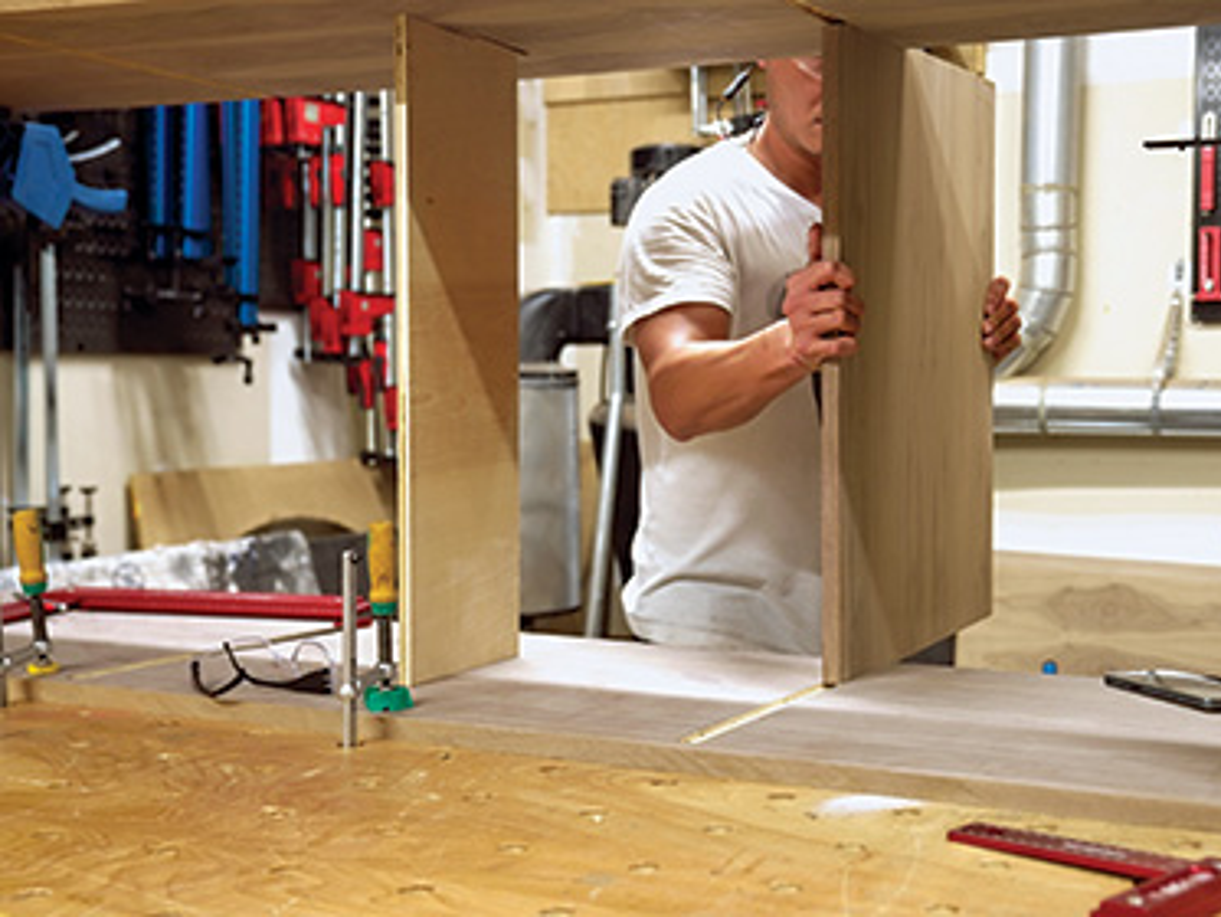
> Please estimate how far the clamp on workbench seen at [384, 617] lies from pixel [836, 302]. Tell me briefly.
approx 0.67 m
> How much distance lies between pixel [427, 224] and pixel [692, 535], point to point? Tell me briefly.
Straight line: 0.69 m.
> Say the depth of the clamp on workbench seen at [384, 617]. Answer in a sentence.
The depth is 2.80 m.
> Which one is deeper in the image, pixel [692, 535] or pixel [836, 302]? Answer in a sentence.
Pixel [692, 535] is farther.
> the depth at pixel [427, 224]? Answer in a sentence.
I'd say 2.91 m.
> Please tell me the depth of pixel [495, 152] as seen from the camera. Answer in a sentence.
I'd estimate 3.02 m.
